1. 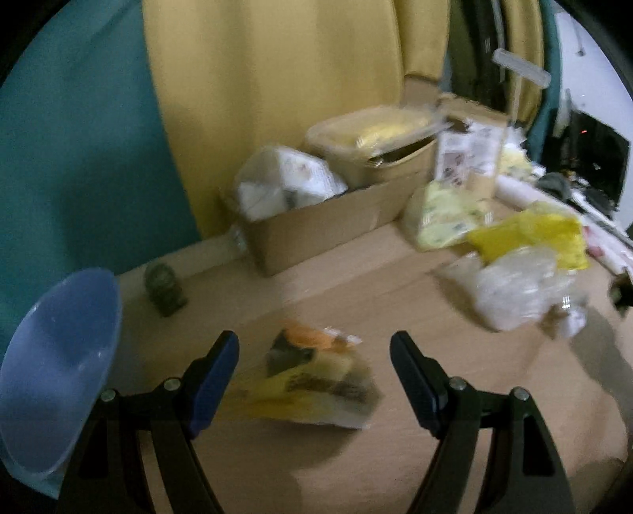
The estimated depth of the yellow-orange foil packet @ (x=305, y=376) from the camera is 4.5 inches.
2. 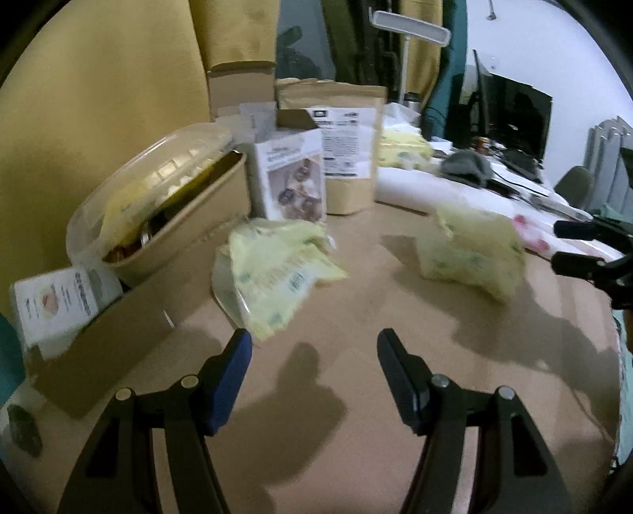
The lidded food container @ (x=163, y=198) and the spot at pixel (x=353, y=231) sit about 8.8 inches from each other.
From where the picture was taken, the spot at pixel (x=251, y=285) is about 7.3 inches away.
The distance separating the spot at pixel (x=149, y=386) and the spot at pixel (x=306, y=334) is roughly 5.6 inches.
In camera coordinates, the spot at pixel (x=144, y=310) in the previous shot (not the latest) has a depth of 8.5 inches.
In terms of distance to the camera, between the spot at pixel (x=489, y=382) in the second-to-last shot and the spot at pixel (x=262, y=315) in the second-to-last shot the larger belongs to the spot at pixel (x=262, y=315) in the second-to-last shot.
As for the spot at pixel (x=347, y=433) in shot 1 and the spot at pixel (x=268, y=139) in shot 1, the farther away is the spot at pixel (x=268, y=139) in shot 1.
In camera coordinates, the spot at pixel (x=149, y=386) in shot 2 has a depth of 5.9 inches.
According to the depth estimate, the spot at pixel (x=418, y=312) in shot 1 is 7.8 inches from the camera.
